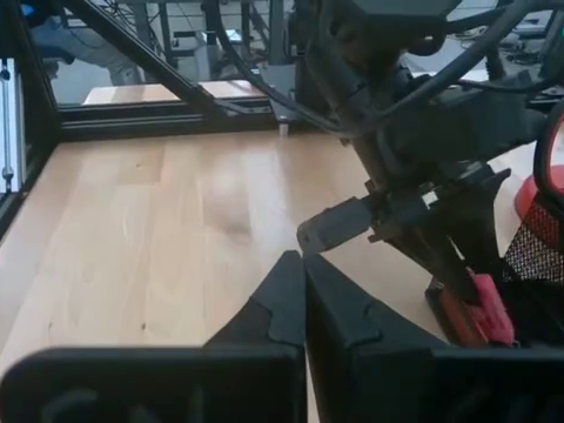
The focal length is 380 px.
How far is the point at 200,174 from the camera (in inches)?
17.09

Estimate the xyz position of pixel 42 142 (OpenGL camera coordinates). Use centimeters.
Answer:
(-29.7, 8.6, -46.0)

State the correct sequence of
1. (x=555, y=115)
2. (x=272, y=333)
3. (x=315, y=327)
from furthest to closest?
1. (x=555, y=115)
2. (x=315, y=327)
3. (x=272, y=333)

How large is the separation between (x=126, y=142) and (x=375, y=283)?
360 mm

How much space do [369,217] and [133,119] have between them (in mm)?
392

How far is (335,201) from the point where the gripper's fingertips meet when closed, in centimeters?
29.8

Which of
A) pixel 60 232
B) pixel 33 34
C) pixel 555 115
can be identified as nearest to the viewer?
pixel 555 115

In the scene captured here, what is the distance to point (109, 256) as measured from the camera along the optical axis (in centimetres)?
33.1

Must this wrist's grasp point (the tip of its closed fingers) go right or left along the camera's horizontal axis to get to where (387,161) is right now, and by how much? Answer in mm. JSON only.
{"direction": "right", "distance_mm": 59}

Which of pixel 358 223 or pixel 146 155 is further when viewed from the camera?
pixel 146 155

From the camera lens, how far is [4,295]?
29.4 cm

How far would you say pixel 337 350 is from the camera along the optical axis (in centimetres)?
7.1

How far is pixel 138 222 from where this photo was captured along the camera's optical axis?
0.367 m

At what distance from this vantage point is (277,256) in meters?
0.338

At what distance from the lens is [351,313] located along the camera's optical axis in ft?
0.232

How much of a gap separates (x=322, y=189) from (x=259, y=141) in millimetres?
126

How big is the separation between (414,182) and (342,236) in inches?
2.38

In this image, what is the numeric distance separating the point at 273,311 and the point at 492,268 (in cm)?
23.3

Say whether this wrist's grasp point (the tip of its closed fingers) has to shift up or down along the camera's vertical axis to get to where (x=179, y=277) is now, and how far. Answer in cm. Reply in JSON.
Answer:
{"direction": "down", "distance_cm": 3.7}

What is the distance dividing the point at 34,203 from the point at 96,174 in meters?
0.072

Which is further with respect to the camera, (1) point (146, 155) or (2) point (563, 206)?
(1) point (146, 155)

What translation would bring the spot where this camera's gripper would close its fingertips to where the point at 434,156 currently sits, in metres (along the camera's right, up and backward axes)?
(0.082, 0.050, -0.116)

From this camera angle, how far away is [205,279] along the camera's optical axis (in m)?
0.315

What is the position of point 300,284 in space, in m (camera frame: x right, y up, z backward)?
(0.004, -0.016, -0.083)

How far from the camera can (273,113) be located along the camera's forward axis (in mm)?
512

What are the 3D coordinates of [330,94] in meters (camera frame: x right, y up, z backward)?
(0.032, 0.077, -0.253)

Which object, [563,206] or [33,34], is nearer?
[563,206]
